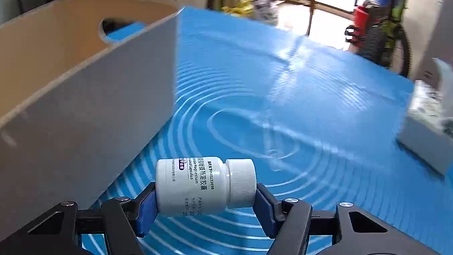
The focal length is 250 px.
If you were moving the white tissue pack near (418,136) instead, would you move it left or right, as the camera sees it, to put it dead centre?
Left

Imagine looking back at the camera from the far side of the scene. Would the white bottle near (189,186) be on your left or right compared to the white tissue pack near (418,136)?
Right

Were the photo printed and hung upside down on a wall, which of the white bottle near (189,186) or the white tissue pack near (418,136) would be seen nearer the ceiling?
The white bottle

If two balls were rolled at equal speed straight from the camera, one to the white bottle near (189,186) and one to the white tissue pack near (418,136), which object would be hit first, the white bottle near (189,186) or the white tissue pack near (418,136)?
The white bottle

